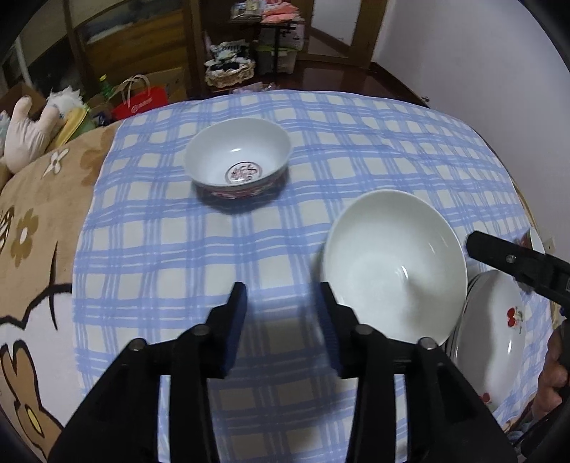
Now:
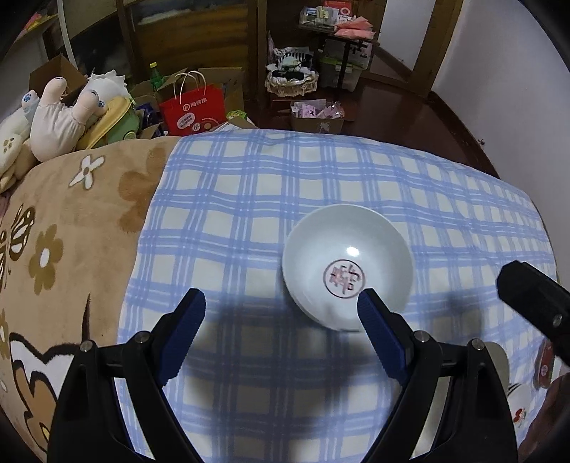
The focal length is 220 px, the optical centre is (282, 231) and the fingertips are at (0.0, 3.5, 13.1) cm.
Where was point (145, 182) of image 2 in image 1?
[99, 153]
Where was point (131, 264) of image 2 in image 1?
[88, 205]
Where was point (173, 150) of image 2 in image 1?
[119, 127]
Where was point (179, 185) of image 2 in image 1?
[124, 146]
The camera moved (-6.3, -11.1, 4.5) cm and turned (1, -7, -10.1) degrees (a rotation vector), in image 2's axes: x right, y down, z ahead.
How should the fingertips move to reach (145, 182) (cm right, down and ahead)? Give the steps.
Match in image 1: (99, 153)
Lens distortion: too large to triangulate
Depth ≈ 25.0 cm
Right of the camera ≈ -18.5 cm
Down from the camera ≈ -6.6 cm
From the fingertips = (right, down, depth) − fingertips = (-18.5, -6.6, 25.0) − (0.0, 3.5, 13.1) = (-18.5, -10.1, 11.9) cm
Between the fingers? no
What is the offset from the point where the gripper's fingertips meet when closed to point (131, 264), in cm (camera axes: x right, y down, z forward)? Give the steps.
Match in image 1: (88, 205)
Lens distortion: too large to triangulate
Depth ≈ 19.8 cm
Right of the camera ≈ -16.5 cm
Down from the camera ≈ 3.6 cm
From the fingertips = (right, down, depth) − fingertips = (-16.5, 3.6, 19.8) − (0.0, 3.5, 13.1) = (-16.5, 0.1, 6.7) cm
Between the fingers? no
